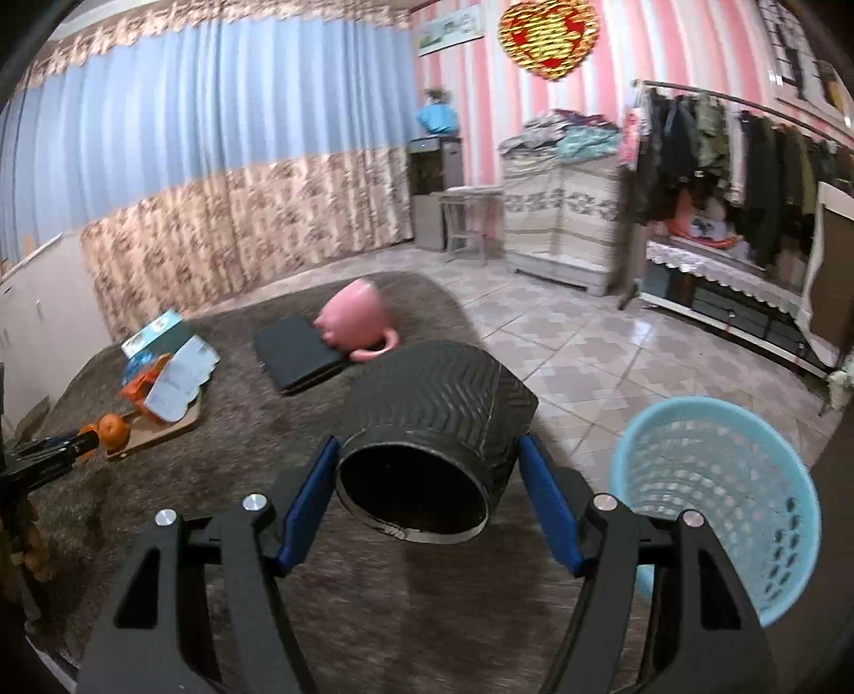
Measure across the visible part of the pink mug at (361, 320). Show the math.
True size ~ 7.7 cm
Edges: (323, 341), (384, 309)
Size in the image = sqrt((384 - 323)**2 + (341 - 309)**2) = 69 px
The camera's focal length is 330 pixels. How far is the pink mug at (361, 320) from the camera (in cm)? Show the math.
Distance from the camera = focal length * true size / size in the image = 330 * 7.7 / 69 = 36.8 cm
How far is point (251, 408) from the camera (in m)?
0.303
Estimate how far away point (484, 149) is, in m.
2.382
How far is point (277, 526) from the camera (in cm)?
6.5
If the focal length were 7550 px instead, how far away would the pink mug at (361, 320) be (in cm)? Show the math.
Distance from the camera = focal length * true size / size in the image = 7550 * 7.7 / 69 = 842.5 cm
